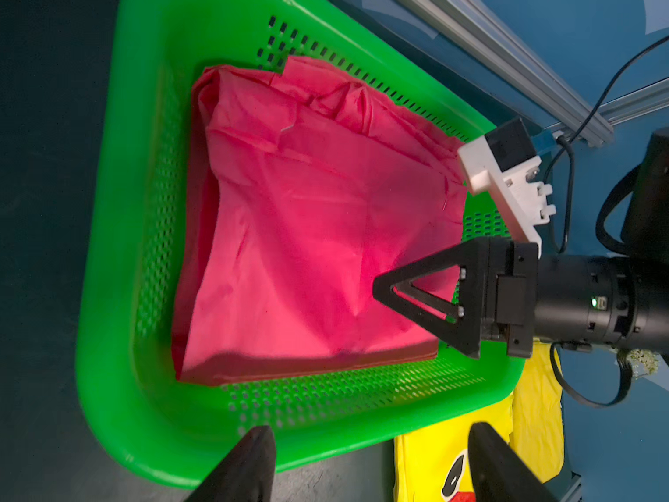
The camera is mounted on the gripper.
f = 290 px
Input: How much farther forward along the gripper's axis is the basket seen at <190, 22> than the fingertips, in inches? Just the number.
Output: 5.6
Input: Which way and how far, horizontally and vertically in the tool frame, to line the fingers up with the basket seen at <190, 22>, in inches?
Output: left 4.2, up 4.7
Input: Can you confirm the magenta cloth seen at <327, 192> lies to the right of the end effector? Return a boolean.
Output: False
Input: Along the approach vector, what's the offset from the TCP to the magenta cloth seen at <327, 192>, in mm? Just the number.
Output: 163
